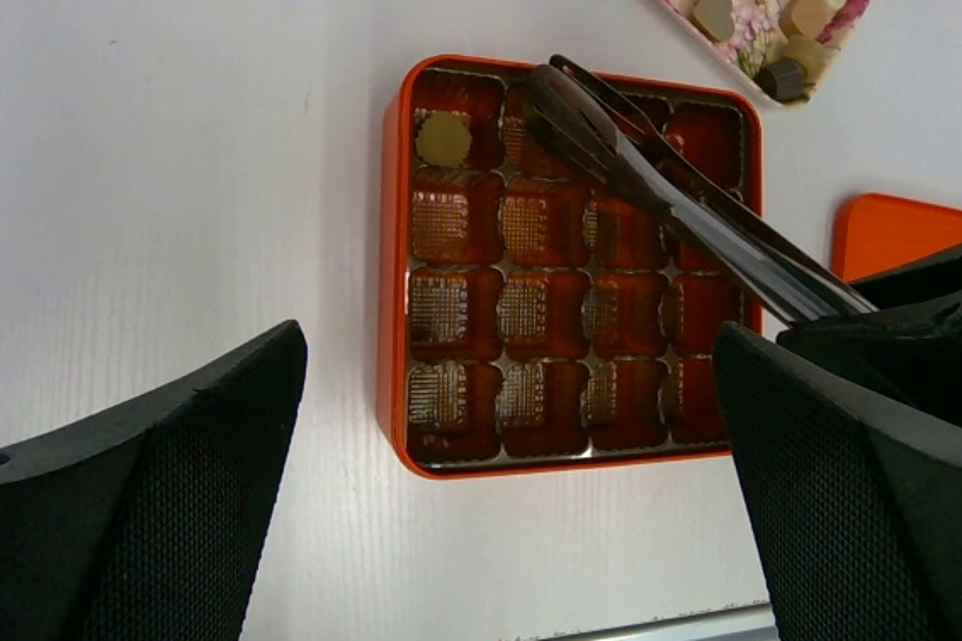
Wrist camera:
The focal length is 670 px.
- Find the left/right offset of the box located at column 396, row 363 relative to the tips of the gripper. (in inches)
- 1.9 inches to the left
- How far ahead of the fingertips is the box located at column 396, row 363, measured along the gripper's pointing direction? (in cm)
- approx. 6.2 centimetres
